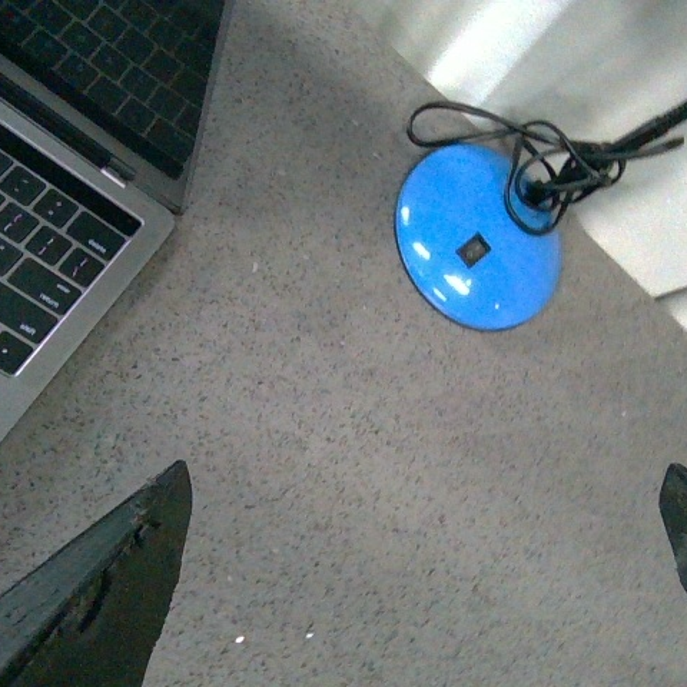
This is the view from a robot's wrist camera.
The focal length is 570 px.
Q: Which should be considered closer to the gripper's fingertips, the keyboard at pixel (12, 235) or the laptop lid at pixel (113, 75)?
A: keyboard
Q: Taking the blue disc at pixel (485, 272) as the starting point, is the laptop lid at pixel (113, 75) up or down in the frame?
A: up
Q: As seen in the picture, which way should the gripper move horizontally to close the gap between itself and the blue disc at pixel (485, 272)?
A: right
